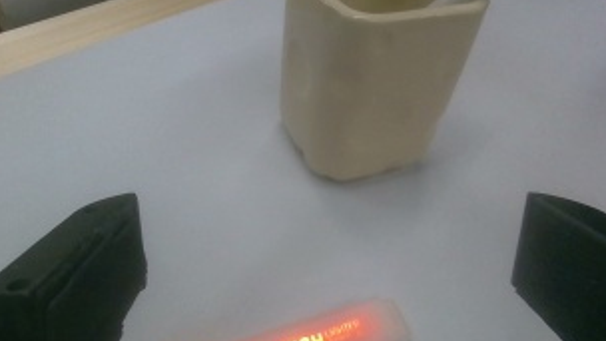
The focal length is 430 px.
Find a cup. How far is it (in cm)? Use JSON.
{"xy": [373, 46], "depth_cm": 18.7}
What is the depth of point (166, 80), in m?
0.319
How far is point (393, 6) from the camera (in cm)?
25.9
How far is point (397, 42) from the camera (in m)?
0.188
